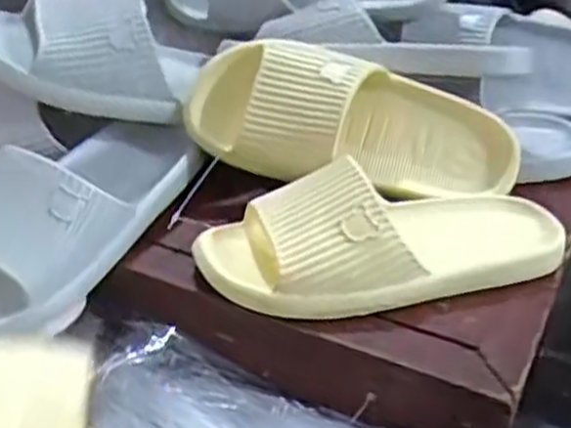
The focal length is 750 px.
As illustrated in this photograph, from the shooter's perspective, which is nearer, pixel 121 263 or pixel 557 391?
pixel 121 263

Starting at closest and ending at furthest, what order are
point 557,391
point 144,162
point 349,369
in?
point 349,369 < point 144,162 < point 557,391

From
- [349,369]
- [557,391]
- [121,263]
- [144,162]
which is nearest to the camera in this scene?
[349,369]

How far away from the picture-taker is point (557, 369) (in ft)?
5.201

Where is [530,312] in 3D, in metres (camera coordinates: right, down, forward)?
(0.160, 0.064, 0.497)

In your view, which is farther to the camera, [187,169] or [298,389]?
[187,169]

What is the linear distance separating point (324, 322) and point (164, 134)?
0.208m

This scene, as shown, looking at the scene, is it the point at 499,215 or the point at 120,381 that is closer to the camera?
the point at 120,381

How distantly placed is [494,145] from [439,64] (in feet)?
0.253

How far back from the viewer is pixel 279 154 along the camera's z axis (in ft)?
1.798

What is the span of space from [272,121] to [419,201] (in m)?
0.123

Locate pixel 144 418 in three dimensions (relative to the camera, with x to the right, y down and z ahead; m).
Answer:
(-0.091, 0.132, 0.479)

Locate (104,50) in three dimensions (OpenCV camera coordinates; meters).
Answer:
(-0.135, -0.122, 0.550)

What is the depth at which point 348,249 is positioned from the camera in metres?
0.469

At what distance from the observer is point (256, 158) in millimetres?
559

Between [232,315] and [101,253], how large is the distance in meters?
0.097

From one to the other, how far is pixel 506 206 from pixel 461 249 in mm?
48

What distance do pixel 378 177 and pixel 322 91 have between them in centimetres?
9.3

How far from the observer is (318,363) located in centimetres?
47.7

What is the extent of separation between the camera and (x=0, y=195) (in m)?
0.477

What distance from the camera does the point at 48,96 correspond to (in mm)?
557

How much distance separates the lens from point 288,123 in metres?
0.538

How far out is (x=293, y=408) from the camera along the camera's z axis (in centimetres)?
47.0
